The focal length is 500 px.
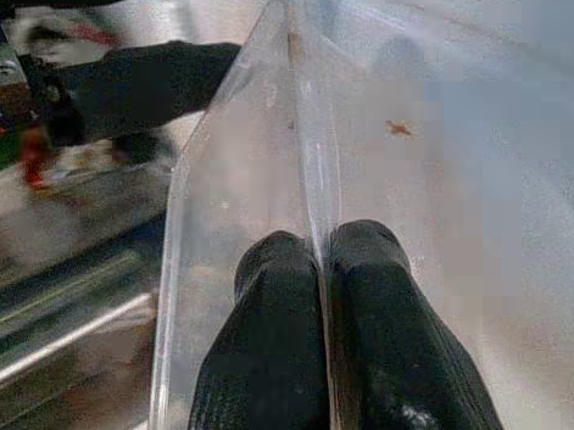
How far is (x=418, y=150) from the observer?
0.529ft

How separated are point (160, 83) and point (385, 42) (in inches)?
2.93

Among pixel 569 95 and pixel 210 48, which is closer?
pixel 569 95

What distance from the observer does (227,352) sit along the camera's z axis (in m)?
0.064

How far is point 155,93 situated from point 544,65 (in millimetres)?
115

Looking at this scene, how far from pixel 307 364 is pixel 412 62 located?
112 mm

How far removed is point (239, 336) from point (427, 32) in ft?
0.352

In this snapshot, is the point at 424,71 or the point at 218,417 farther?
the point at 424,71

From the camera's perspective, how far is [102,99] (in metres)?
0.153

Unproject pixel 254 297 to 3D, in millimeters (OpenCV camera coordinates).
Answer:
(-5, 12, 70)

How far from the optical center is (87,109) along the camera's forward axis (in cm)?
15.0

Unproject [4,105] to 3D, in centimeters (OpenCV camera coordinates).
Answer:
(-7.9, -3.1, 13.7)

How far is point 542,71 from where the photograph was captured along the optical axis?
108 mm

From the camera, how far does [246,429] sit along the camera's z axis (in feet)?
0.184

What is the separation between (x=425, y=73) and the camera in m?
0.144

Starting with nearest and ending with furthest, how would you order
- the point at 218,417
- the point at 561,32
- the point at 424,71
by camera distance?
the point at 218,417, the point at 561,32, the point at 424,71

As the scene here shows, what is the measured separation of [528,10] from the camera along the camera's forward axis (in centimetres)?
10.5

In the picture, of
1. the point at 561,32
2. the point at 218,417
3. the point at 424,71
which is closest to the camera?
the point at 218,417

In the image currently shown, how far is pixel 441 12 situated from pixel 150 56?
0.090 m

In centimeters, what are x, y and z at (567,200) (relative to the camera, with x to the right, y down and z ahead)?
(6.7, -0.3, 11.7)

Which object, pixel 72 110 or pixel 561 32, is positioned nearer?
pixel 561 32

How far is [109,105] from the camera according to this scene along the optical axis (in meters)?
0.155
